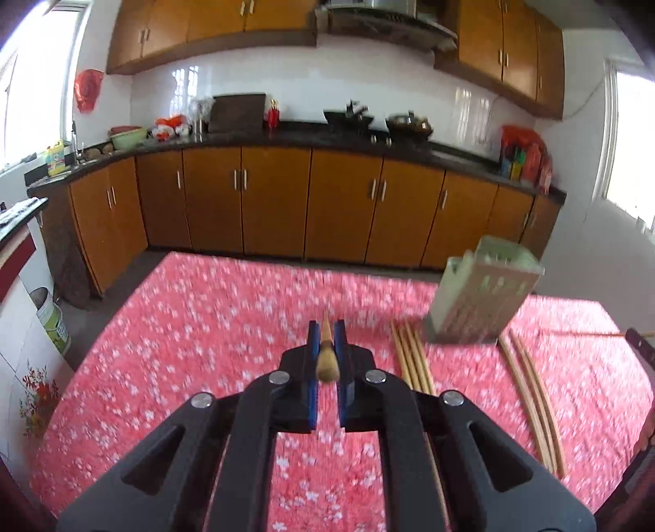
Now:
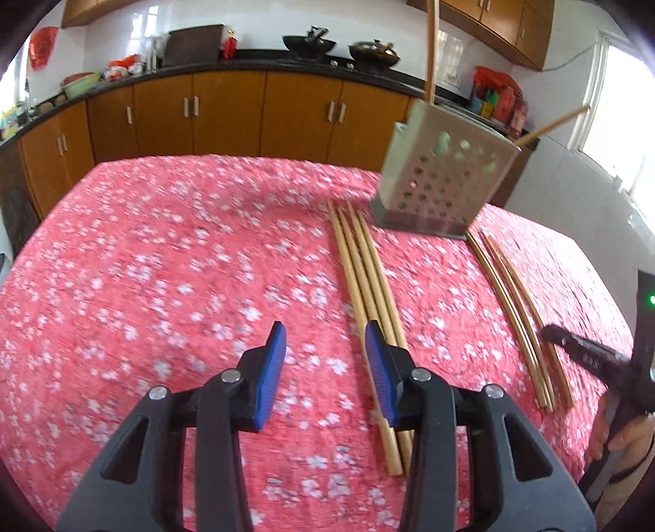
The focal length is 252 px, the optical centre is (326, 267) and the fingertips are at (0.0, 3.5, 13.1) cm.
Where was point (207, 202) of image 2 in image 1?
[293, 324]
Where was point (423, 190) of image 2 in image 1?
[467, 316]
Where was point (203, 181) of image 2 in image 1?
[283, 298]
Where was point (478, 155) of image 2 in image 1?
[511, 285]
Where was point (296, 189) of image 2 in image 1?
[364, 311]
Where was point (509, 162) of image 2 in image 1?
[535, 281]
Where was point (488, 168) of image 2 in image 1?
[518, 292]
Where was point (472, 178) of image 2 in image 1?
[506, 301]
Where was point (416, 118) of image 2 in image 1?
[466, 268]
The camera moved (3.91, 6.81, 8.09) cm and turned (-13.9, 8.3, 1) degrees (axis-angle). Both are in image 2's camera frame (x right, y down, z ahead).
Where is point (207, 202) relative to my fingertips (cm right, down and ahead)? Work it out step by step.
Match in image 1: (293, 324)
Lens distortion: too large to triangulate
Estimated depth ≈ 25.1 cm
Right of the camera ≈ -13.2 cm
Down from the camera ≈ -7.2 cm
Offset = (right, down, depth) − fingertips = (-13.2, -7.2, 25.1) − (0.0, 3.5, 13.1) = (-13.2, -10.7, 12.0) cm
Between the fingers? no
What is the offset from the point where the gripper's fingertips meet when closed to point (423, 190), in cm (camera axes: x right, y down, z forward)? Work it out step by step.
Match in image 1: (467, 316)
Lens distortion: too large to triangulate
Estimated depth ≈ 24.3 cm
Right of the camera ≈ 10.2 cm
Down from the camera ≈ -8.1 cm
Offset = (right, down, depth) − fingertips = (10.2, -8.1, 24.3) − (0.0, 3.5, 13.1) = (10.2, -11.6, 11.2) cm
Between the fingers? no
